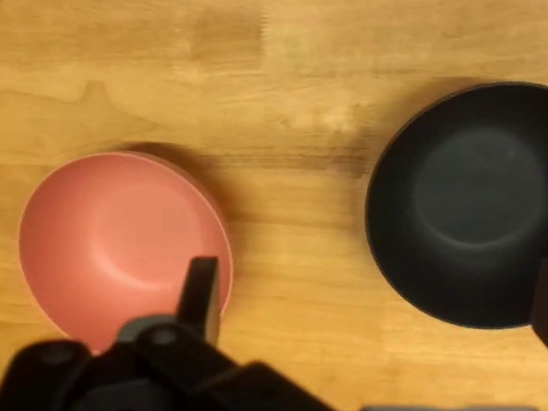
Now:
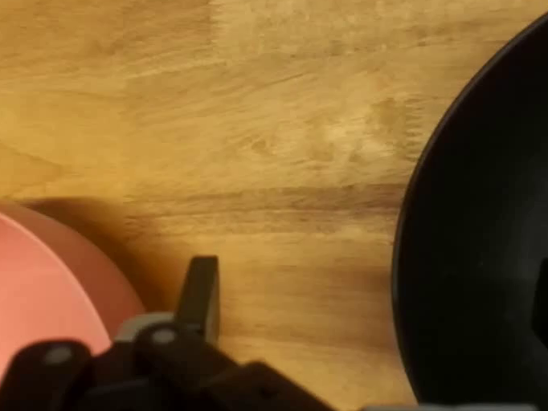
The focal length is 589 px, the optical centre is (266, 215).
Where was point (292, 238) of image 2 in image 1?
[300, 172]
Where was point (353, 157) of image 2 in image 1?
[336, 132]
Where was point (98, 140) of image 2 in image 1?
[183, 110]
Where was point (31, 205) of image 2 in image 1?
[136, 146]
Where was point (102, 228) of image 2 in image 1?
[183, 161]
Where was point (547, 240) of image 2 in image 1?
[427, 179]
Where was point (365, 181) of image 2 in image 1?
[341, 145]
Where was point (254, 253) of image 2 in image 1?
[278, 179]
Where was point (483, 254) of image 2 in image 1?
[399, 186]
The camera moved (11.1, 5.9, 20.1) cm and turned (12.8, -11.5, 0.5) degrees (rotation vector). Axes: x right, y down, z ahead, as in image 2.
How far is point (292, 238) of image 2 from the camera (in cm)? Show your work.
In image 1: (300, 172)
Lens distortion: small
With the camera's turn undone = (300, 172) rotated by (-12.8, 11.5, -0.5) degrees = (423, 305)
Parallax in x = 423 - 292 = 131 px
Pixels from centre = 423 - 266 = 157 px
Depth = (focal length × move right - pixels from centre × move ahead) / parallax = (589 × 11.1 - 157 × 20.1) / 131 = (6537.9 - 3155.7) / 131 = 3382.2 / 131 = 25.8 cm
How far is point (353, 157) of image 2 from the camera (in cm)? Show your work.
In image 1: (336, 132)
Lens distortion: small
With the camera's turn undone = (336, 132) rotated by (-12.8, 11.5, -0.5) degrees = (460, 263)
Parallax in x = 460 - 353 = 107 px
Pixels from centre = 460 - 266 = 194 px
Depth = (focal length × move right - pixels from centre × move ahead) / parallax = (589 × 11.1 - 194 × 20.1) / 107 = (6537.9 - 3899.4) / 107 = 2638.5 / 107 = 24.7 cm
